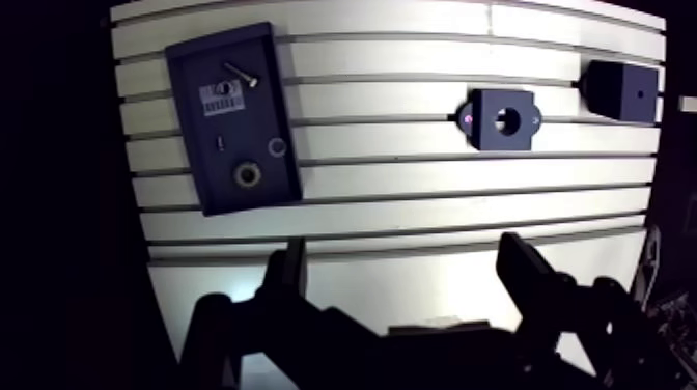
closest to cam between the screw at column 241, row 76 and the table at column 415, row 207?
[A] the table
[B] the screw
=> [B] the screw
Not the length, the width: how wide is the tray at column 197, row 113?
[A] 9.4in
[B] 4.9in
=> [B] 4.9in
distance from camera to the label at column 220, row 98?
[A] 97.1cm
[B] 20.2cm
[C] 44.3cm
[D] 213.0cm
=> [C] 44.3cm
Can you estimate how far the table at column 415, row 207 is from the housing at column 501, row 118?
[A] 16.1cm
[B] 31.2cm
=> [A] 16.1cm
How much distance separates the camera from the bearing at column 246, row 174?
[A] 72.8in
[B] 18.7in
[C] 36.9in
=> [B] 18.7in
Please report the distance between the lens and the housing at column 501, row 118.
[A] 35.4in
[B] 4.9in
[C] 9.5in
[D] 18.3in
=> [D] 18.3in
